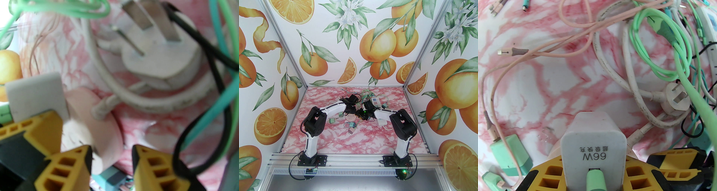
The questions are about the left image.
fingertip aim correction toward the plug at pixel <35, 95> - left: 0.060 meters, up: 0.045 meters
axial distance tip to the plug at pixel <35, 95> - 0.013 meters
